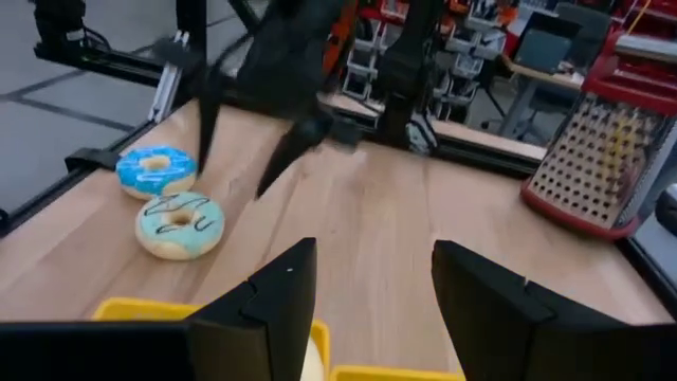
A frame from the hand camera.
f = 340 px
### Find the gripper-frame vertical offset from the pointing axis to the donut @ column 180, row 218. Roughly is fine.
3 inches down

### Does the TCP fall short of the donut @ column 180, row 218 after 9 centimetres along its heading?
yes

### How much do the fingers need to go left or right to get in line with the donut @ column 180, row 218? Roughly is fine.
7 inches left

